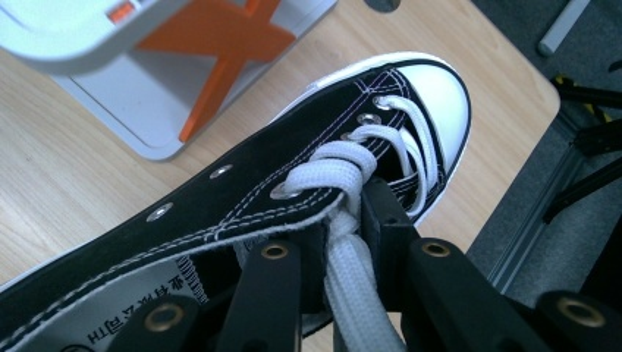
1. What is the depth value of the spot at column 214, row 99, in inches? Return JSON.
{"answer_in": 9.6}
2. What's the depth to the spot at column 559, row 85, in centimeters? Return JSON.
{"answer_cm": 118.1}
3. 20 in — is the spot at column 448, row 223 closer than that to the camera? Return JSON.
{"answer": true}
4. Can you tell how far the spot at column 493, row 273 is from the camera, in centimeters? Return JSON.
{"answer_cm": 108.3}
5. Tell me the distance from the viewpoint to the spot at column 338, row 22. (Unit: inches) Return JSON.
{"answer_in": 13.1}
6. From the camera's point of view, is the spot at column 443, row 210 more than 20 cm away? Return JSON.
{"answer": true}
